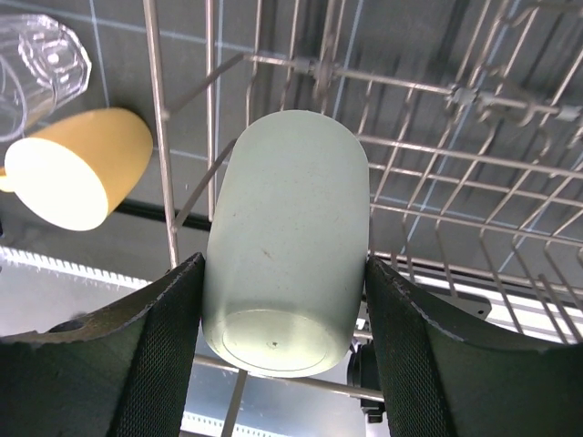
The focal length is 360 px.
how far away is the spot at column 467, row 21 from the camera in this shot 252 millimeters
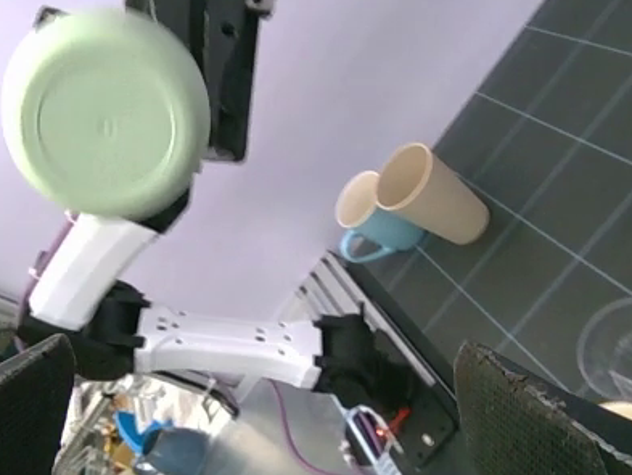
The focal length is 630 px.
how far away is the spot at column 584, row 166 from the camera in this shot 716 millimeters
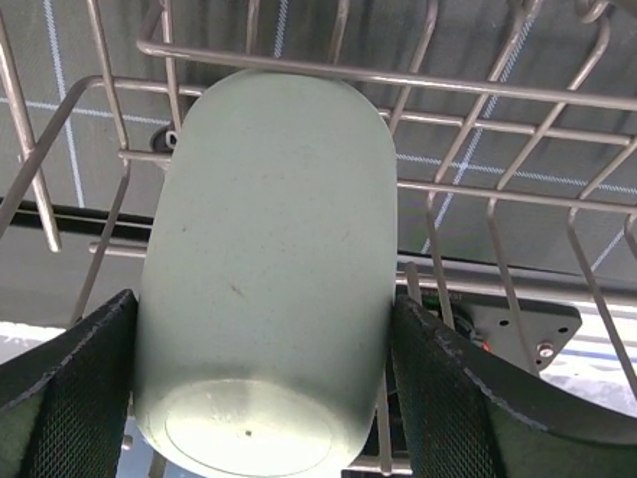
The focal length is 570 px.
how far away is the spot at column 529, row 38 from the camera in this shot 251 millimeters
